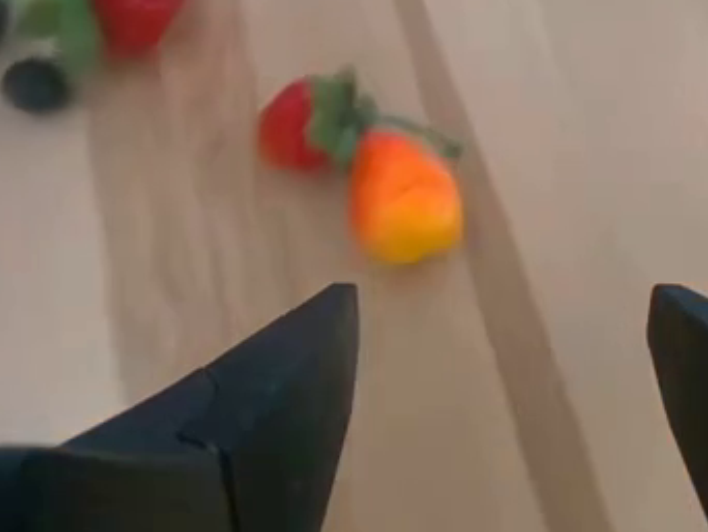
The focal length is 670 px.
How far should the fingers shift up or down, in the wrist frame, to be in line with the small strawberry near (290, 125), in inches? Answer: That's 0.5 in up, gripper frame.
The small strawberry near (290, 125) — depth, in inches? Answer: Roughly 6.8 in from the viewpoint.
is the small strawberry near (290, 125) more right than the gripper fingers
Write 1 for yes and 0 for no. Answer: 0
